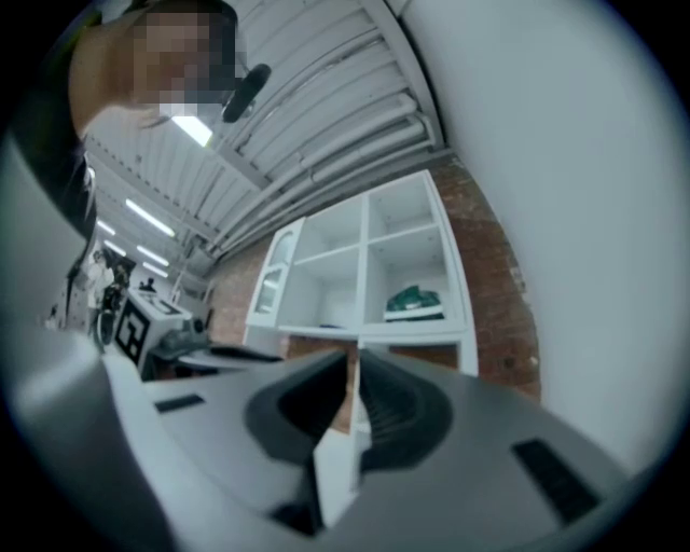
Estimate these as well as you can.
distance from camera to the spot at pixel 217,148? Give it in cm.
112.0 cm

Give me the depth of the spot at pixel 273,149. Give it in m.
1.384 m

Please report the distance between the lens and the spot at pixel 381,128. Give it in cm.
113.9 cm

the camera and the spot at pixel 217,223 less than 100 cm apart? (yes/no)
no

